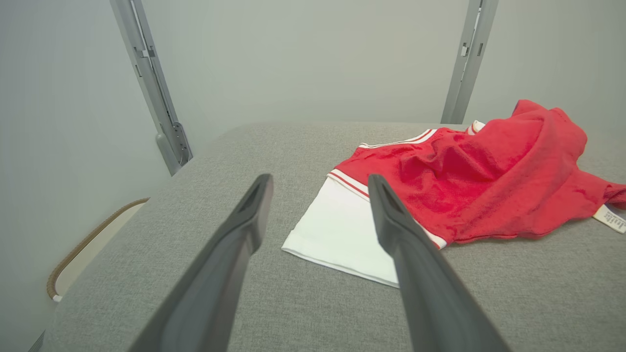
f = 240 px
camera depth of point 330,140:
43.6 cm
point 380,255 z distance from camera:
23.2 cm
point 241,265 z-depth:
7.2 cm
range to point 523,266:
21.7 cm
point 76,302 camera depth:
22.2 cm
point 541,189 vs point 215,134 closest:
Point 541,189
